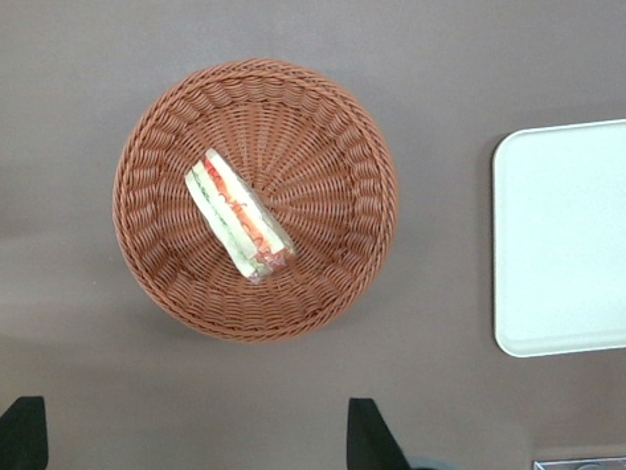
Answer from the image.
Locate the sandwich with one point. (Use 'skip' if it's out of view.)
(240, 219)
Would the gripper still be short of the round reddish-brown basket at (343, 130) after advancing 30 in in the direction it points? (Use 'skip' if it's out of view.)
No.
